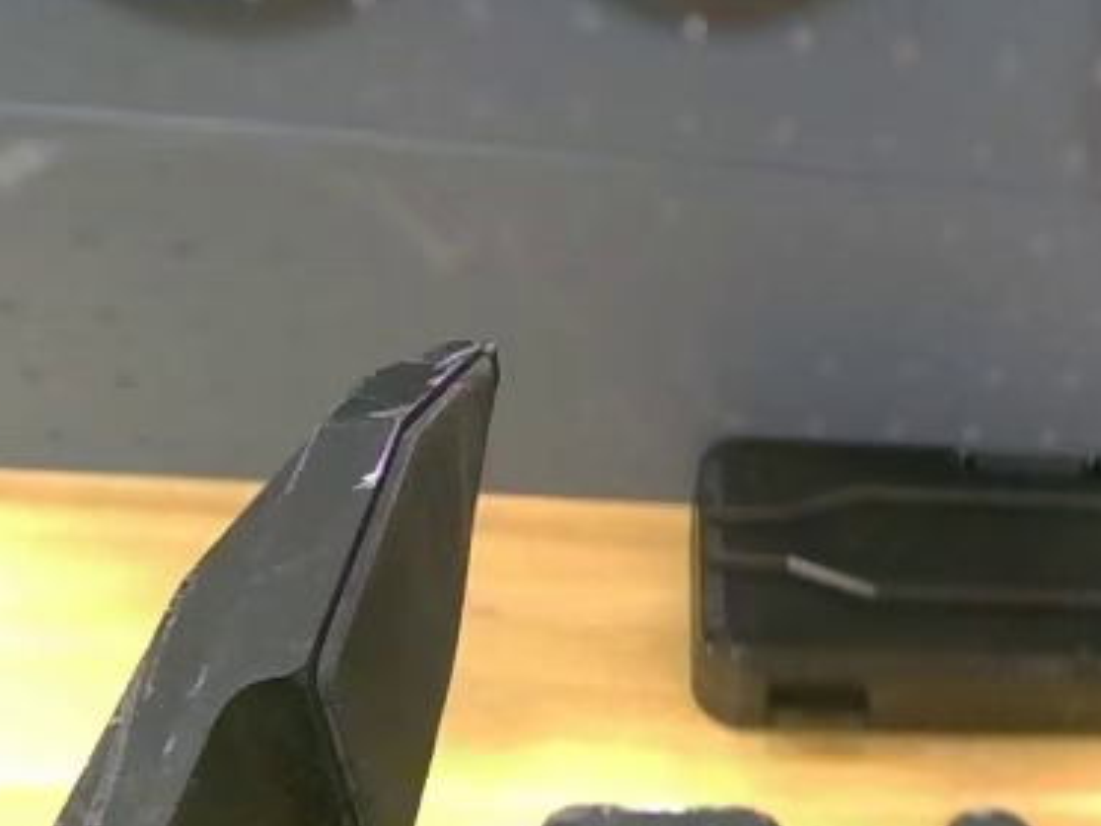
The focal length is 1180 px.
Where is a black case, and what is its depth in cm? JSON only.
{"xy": [883, 587], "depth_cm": 31.7}
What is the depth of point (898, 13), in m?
0.268
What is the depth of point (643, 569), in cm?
34.9
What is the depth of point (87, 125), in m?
0.277
